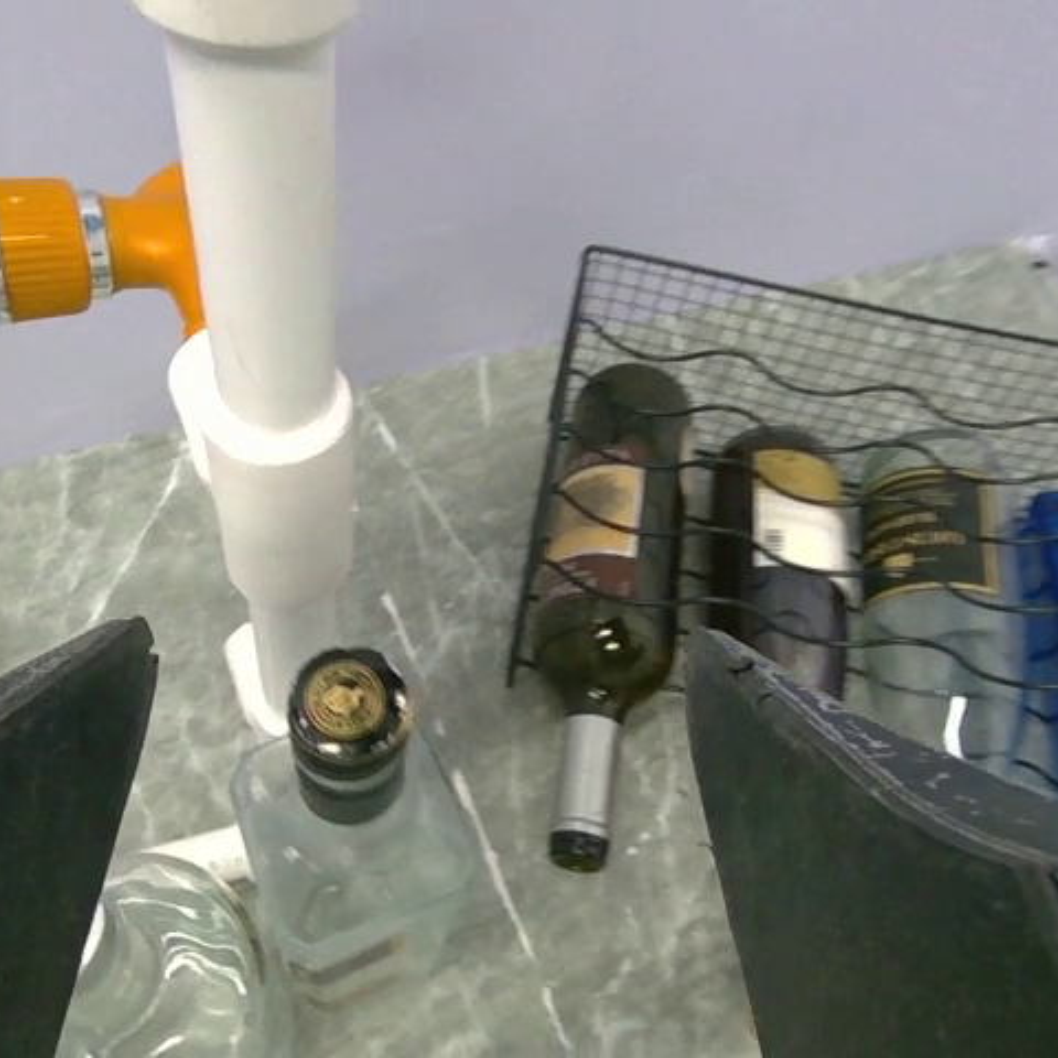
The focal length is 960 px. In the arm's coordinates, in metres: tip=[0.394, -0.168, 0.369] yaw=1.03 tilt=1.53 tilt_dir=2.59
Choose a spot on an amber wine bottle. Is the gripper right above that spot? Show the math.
Amber wine bottle: at (779, 556)
Spot straight below the gripper: (384, 942)
Gap right in the image: about 0.197 m
Gap up in the image: about 0.215 m
Image right, in the arm's axes = (cos(yaw), sin(yaw)) = (cos(1.03), sin(1.03)) = (0.515, 0.857)
Image up, in the arm's axes = (-sin(yaw), cos(yaw)) = (-0.857, 0.515)
Move = gap right * image right + gap up * image up = 0.197 * (0.515, 0.857) + 0.215 * (-0.857, 0.515) = (-0.083, 0.280) m
Target = tip + move = (0.394, -0.168) + (-0.083, 0.280) = (0.311, 0.112) m
Distance to move = sqrt((-0.083)^2 + 0.280^2) = 0.292 m
Lined up (within 0.02 m)? 0.292 >= 0.02, so no
